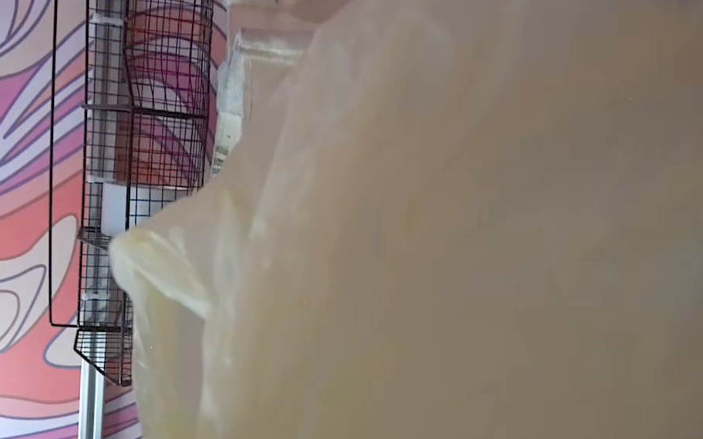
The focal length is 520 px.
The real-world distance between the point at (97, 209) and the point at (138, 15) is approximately 202 millimetres.
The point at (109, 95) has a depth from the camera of 540 millimetres.
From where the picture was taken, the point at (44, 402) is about 573 millimetres away.
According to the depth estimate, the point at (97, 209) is 544 millimetres from the camera.
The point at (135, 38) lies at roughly 557 millimetres from the camera.
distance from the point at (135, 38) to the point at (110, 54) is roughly 35 millimetres
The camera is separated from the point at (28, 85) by 537 millimetres.
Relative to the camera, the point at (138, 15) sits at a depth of 556 millimetres.
